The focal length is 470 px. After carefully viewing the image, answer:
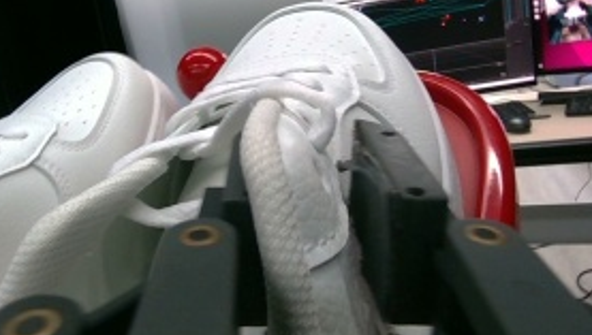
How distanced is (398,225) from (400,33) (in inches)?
58.73

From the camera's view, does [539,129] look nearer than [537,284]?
No

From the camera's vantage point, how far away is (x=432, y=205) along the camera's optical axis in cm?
7.9

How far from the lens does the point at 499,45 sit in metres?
1.47

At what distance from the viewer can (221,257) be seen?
70 millimetres

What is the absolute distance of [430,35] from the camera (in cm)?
146.9

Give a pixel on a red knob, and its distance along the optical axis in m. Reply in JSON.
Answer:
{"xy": [201, 69], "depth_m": 0.248}

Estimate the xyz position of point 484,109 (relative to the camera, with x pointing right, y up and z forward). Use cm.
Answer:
(8.3, 2.6, 20.8)

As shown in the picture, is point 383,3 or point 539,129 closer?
point 539,129

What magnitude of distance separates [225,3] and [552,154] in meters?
1.07

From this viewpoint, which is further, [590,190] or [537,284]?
[590,190]

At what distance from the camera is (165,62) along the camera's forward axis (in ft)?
5.22

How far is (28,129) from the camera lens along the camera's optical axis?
20.0 centimetres

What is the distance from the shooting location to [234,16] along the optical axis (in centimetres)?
150.8

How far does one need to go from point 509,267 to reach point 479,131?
0.476ft

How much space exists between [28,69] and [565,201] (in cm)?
173.2

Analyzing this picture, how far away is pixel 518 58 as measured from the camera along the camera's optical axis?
1.48m

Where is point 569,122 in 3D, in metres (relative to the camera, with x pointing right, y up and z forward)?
(0.690, 0.115, 1.196)
